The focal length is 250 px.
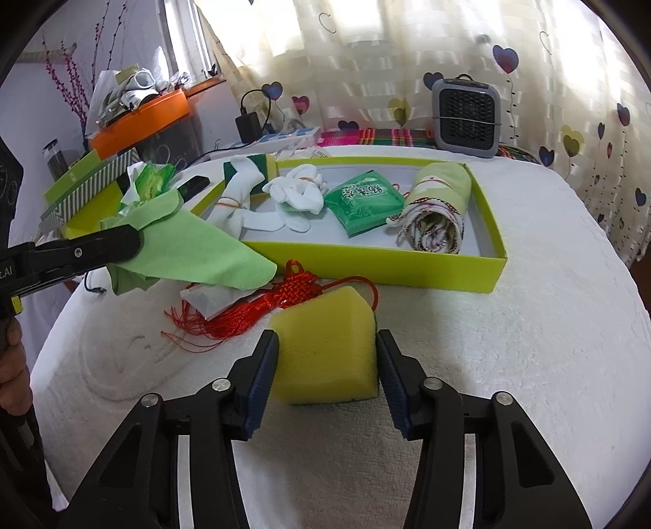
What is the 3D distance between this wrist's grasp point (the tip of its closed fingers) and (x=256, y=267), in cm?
5.5

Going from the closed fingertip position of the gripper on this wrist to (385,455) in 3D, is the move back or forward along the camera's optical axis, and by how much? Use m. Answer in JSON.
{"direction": "back", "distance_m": 0.038}

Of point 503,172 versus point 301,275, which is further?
point 503,172

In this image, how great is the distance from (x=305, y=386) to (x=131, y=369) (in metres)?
0.138

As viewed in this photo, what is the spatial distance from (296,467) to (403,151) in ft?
1.297

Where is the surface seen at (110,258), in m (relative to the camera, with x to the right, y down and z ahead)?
(-0.115, -0.008, 0.098)

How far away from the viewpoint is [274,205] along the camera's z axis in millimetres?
245

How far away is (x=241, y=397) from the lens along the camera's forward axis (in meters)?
0.071

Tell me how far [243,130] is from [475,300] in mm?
515

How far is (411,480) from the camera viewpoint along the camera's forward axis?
79 millimetres

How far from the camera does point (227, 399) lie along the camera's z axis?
7.1cm

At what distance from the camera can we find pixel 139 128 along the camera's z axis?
0.349 metres

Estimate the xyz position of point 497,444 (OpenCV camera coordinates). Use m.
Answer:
(0.049, 0.049, 0.045)

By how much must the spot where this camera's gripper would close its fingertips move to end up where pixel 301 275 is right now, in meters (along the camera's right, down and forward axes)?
(-0.016, -0.035, 0.034)

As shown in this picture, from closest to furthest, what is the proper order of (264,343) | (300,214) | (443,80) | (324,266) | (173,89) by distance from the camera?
(264,343), (324,266), (300,214), (443,80), (173,89)

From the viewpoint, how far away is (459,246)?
14.7 cm

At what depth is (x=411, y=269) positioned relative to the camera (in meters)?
0.143

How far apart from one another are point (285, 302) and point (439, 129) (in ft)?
1.190

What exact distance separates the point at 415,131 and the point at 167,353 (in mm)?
543

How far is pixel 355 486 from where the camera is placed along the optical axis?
3.22 inches

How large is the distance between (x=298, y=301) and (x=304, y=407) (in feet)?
0.216

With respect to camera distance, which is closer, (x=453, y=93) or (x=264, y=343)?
(x=264, y=343)

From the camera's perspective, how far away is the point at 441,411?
0.202 feet

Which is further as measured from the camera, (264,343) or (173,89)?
(173,89)

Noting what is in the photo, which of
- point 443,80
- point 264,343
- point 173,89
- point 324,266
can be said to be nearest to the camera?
point 264,343

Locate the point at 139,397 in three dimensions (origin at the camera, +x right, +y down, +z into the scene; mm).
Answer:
(-120, 80, 115)

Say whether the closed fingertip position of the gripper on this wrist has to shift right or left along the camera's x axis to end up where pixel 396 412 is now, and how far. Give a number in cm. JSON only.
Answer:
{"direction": "right", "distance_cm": 2.5}
